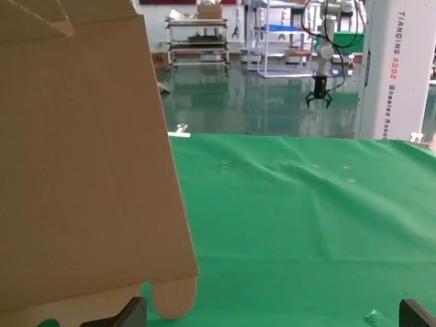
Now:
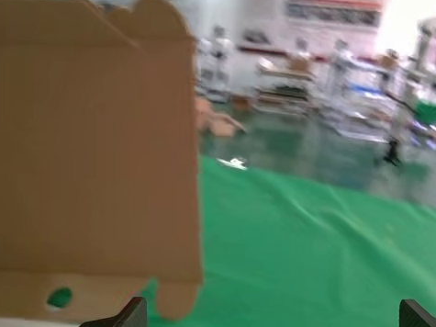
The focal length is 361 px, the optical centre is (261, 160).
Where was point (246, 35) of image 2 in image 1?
out of view
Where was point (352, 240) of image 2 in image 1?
[318, 187]
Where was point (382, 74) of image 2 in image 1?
[291, 9]
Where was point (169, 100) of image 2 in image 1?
[128, 93]
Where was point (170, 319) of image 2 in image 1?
[174, 319]
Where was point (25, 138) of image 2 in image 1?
out of view
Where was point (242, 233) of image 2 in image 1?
[212, 207]
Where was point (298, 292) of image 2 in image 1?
[287, 254]
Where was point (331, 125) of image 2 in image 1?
[252, 68]
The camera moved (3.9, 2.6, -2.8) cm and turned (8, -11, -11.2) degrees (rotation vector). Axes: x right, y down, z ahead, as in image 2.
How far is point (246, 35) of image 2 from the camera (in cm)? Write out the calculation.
Same point in image 1: out of view, so can't triangulate
Estimated depth ~ 594.8 cm
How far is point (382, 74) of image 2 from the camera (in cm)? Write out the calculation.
Same point in image 1: (291, 9)
Lens distortion: small
With the camera's turn undone = (291, 9) rotated by (-8, 11, 11.2) degrees = (384, 75)
Parallax in x = 384 - 382 = 2 px, too small to triangulate
Estimated depth ~ 528.9 cm
